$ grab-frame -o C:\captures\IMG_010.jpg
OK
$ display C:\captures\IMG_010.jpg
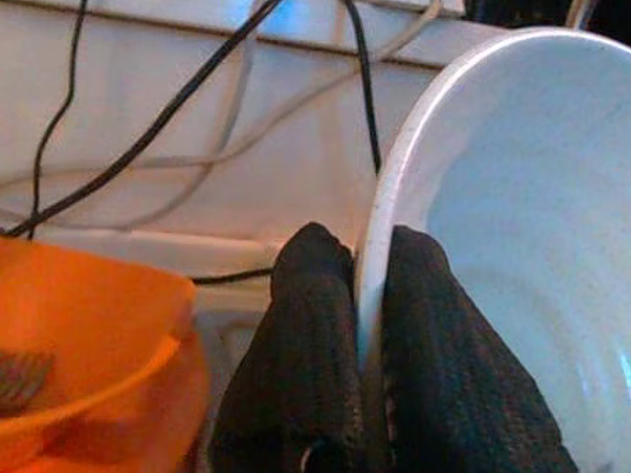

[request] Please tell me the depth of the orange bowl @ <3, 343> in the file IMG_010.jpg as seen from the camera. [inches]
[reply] about 11.5 inches
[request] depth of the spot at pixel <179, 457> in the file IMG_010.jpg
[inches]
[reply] about 9.9 inches
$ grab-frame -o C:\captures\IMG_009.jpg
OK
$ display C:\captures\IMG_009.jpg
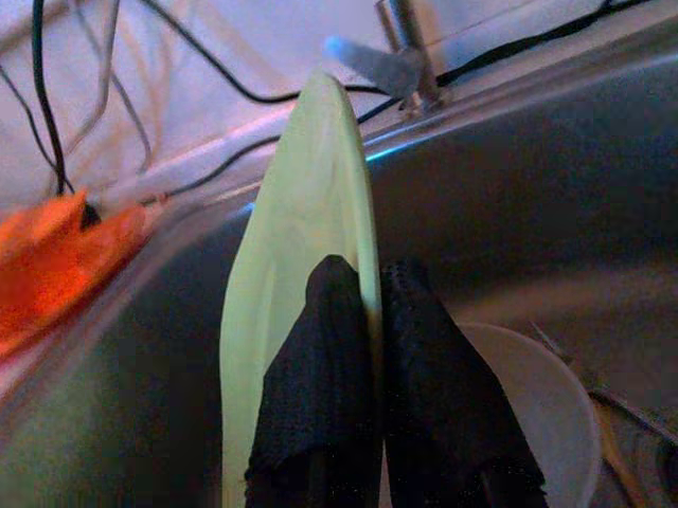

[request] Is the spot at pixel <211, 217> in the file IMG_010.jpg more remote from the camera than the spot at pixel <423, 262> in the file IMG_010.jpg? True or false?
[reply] true
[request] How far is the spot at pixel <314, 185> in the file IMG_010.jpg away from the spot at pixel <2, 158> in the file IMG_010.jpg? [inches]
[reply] about 9.5 inches
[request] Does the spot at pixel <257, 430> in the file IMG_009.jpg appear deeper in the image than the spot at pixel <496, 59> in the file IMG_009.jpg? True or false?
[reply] false
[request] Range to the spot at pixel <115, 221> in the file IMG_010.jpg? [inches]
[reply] about 17.9 inches
